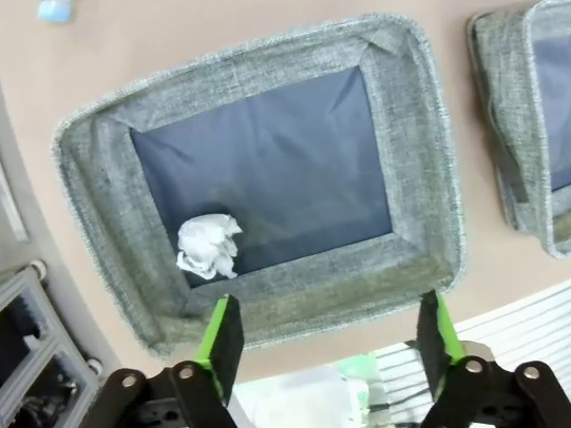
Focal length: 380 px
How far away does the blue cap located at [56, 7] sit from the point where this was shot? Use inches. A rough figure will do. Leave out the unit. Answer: 10
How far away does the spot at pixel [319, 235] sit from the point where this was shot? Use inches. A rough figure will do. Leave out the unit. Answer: 14
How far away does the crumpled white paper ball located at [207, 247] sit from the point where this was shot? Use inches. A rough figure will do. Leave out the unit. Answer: 13
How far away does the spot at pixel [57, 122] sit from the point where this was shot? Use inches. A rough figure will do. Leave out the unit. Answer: 13
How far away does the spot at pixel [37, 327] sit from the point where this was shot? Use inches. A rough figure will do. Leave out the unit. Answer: 50
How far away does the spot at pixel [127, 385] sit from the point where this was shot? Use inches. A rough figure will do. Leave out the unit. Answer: 4
